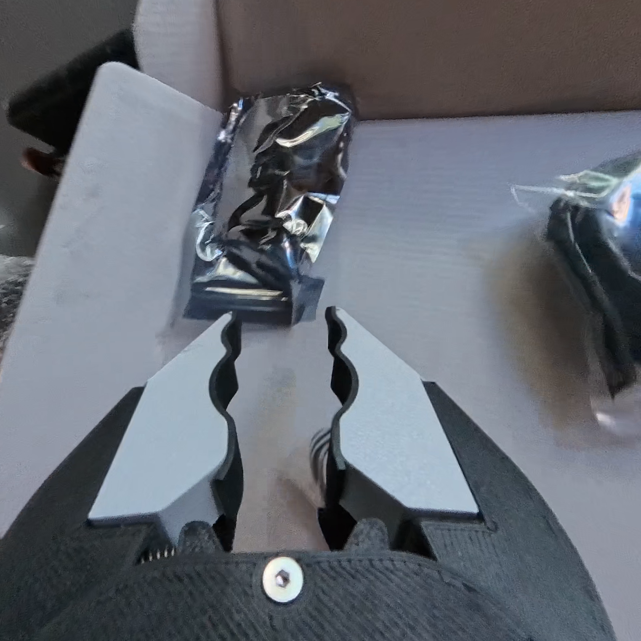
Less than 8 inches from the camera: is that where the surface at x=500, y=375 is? Yes
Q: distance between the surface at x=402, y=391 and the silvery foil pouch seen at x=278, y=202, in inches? 5.0
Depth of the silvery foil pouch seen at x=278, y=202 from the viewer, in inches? 7.1
